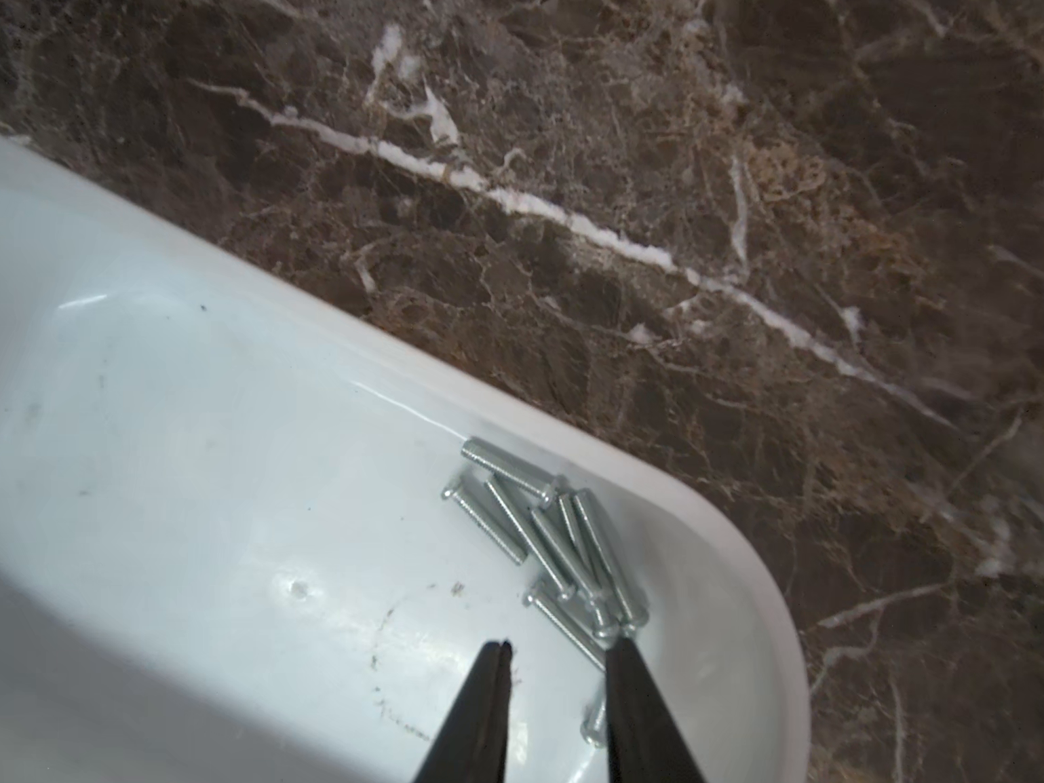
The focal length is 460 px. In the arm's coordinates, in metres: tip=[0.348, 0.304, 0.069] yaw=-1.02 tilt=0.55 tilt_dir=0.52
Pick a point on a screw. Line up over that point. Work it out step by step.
Screw: at (455, 493)
Going straight down, the gripper lands at: (551, 592)
Gap right in the picture ≈ -0.032 m
Gap up in the picture ≈ 0.029 m
Picture right, in the arm's axes = (cos(yaw), sin(yaw)) = (cos(-1.02), sin(-1.02)) = (0.523, -0.852)
Picture up, in the arm's axes = (-sin(yaw), cos(yaw)) = (0.852, 0.523)
Move = gap right × picture right + gap up × picture up = -0.032 × (0.523, -0.852) + 0.029 × (0.852, 0.523) = (0.008, 0.042) m
Goal = tip + move = (0.348, 0.304) + (0.008, 0.042) = (0.356, 0.346) m
Distance to move = √(0.008² + 0.042²) = 0.043 m
Lined up already (within 0.02 m)? 0.043 ≥ 0.02, so no
